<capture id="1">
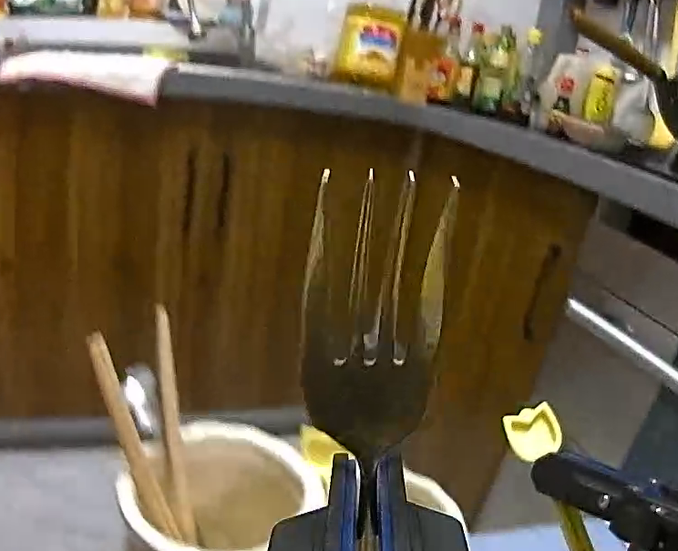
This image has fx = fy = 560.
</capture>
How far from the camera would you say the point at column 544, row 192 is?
782 mm

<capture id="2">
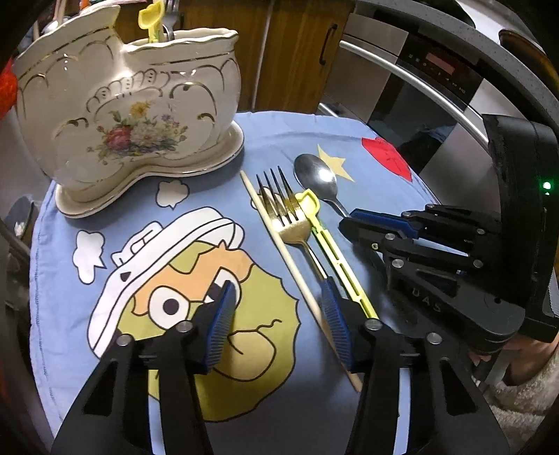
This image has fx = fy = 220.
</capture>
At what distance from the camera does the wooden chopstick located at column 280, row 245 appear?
152 mm

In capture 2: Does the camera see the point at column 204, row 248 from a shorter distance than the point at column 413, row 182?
Yes

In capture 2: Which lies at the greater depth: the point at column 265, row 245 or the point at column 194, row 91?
The point at column 265, row 245

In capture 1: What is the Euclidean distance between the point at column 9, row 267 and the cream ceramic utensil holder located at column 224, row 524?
861 mm

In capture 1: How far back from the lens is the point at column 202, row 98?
929 mm

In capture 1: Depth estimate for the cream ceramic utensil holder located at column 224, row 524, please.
249 mm

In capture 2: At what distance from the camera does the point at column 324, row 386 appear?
106 mm

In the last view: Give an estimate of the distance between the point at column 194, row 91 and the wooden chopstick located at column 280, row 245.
117 mm

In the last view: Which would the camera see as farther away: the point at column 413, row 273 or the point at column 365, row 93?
The point at column 365, row 93

